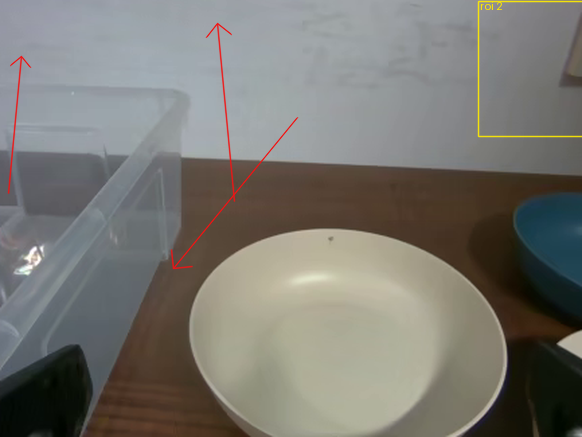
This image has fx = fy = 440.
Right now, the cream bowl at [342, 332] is 0.255m from the gripper tips.
